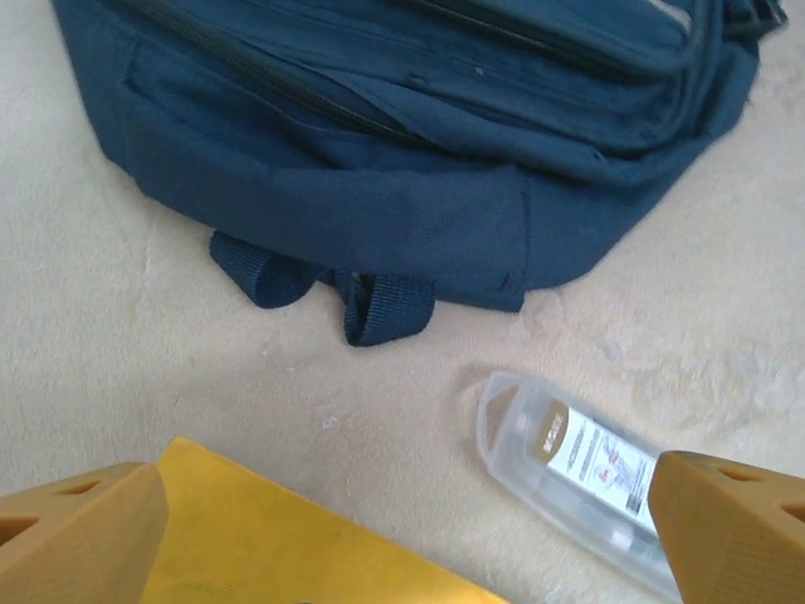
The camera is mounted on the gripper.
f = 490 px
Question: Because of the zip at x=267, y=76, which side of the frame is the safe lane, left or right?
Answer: Right

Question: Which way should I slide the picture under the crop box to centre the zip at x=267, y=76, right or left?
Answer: Right

